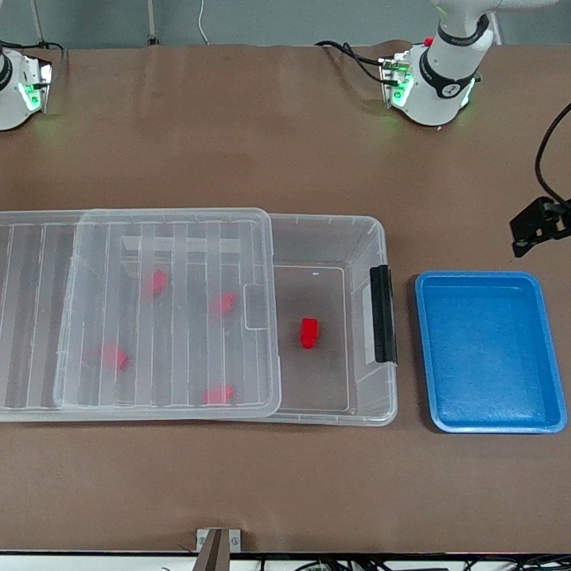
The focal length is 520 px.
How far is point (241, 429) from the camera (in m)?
1.039
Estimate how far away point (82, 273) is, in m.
0.956
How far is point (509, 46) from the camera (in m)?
1.366
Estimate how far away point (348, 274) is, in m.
1.147
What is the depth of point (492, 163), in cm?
124.9
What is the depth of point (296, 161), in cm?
125.7
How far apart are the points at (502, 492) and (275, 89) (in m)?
1.024
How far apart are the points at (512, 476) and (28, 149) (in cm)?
127.3
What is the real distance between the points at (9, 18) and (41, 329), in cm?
224.8
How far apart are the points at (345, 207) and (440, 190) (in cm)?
23.1
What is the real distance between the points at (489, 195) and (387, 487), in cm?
71.0
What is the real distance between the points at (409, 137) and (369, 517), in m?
0.869
